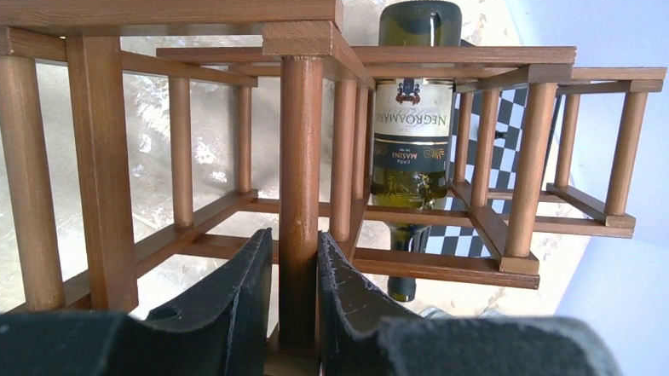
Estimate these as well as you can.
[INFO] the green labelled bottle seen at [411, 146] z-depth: 0.329m.
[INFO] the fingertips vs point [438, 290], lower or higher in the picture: Higher.
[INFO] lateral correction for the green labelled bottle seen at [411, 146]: Right.
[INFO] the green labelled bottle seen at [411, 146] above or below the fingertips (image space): Above.
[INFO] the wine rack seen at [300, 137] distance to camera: 0.108m.
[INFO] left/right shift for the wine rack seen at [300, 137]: Right: 0.004m.
